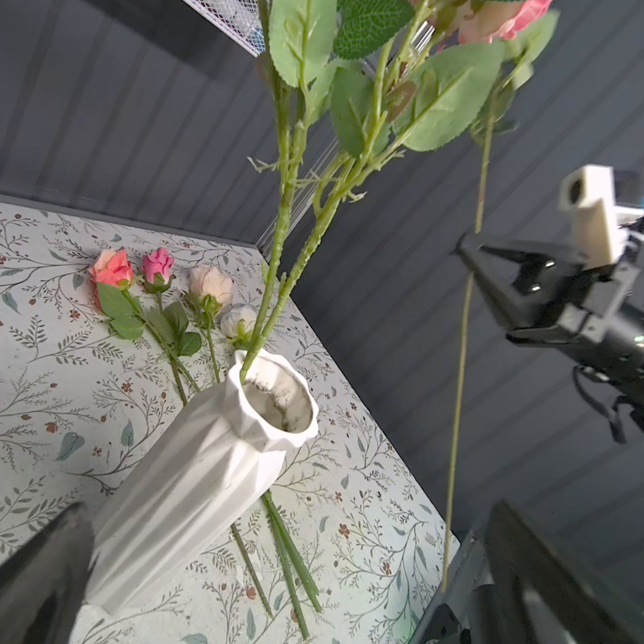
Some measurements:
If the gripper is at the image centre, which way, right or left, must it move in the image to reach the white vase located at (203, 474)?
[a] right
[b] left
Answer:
[b] left
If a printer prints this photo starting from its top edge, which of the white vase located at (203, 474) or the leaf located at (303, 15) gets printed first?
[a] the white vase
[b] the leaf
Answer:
[b] the leaf
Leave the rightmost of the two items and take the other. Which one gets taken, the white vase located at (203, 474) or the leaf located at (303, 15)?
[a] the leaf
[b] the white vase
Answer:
[b] the white vase
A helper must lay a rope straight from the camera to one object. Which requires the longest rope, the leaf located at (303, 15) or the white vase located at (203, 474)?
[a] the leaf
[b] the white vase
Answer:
[b] the white vase
